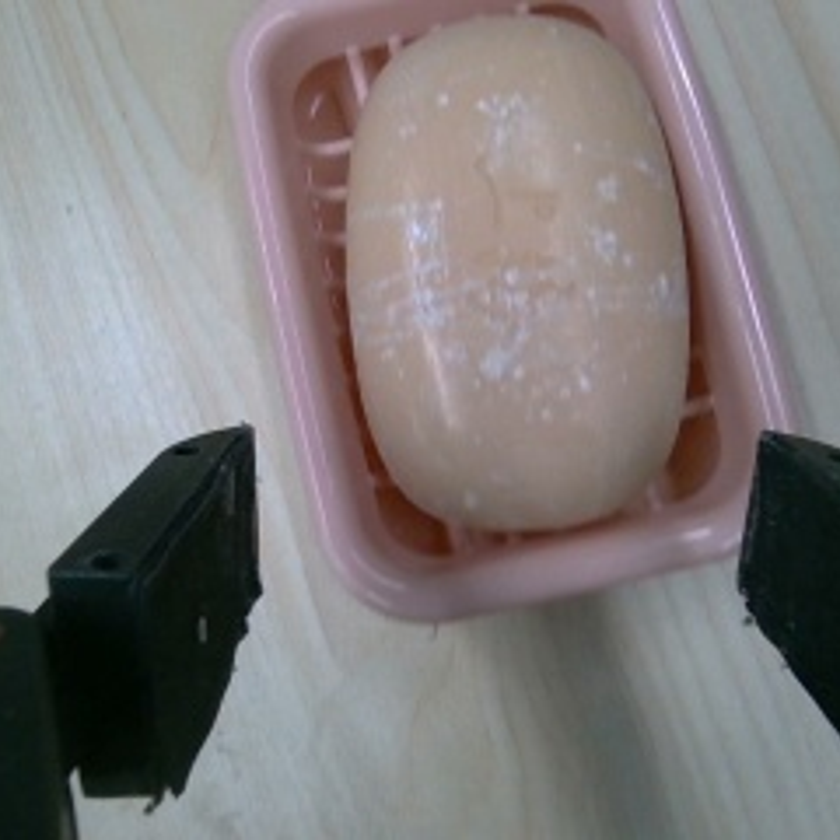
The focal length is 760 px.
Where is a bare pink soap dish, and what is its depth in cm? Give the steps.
Location: (428, 568)
Edge pixels: (275, 328), (745, 231)
Apparent size = sqrt((745 - 275)^2 + (328 - 231)^2) = 480 px
Actual size ≈ 8.5 cm
Distance from the camera = focal length * actual size / apparent size = 760 * 8.5 / 480 = 13.5 cm
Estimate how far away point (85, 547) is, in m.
0.07
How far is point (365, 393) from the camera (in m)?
0.13
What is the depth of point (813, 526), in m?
0.08
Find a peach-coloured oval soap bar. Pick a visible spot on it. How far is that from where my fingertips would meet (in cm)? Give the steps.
Where the fingertips would meet: pixel (486, 463), depth ≈ 11.2 cm
Peach-coloured oval soap bar: pixel (516, 243), depth ≈ 12.4 cm
Ahead = object depth - fingertip depth = 12.4 - 11.2 = 1.2 cm
Right of the fingertips ≈ 0.6 cm
Down from the fingertips ≈ -3.5 cm
Distance = sqrt(ahead^2 + right^2 + down^2) = sqrt(1.2^2 + 0.6^2 + (-3.5)^2) = 3.7 cm
